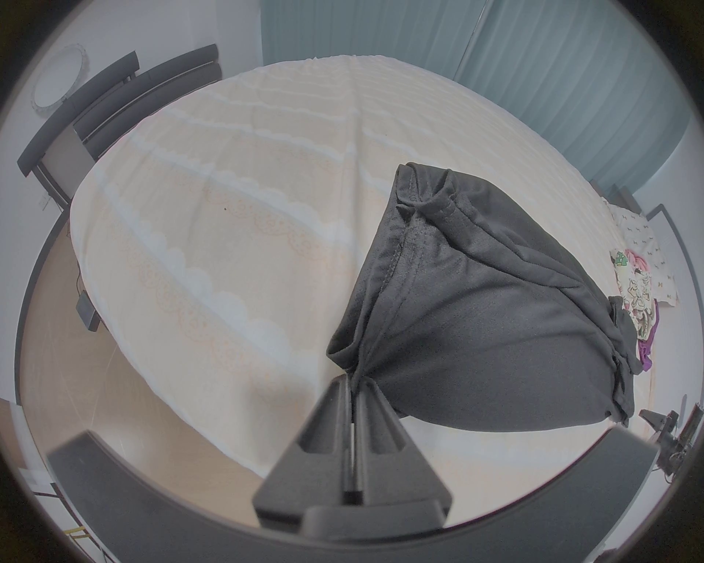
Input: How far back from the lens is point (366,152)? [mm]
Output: 167 mm
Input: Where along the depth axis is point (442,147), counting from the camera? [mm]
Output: 200 mm
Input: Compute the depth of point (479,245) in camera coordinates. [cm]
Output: 12.8 cm
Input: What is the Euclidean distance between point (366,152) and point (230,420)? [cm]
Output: 23.4 cm
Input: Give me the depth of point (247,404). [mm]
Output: 81 mm
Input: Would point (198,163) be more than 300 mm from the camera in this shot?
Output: no
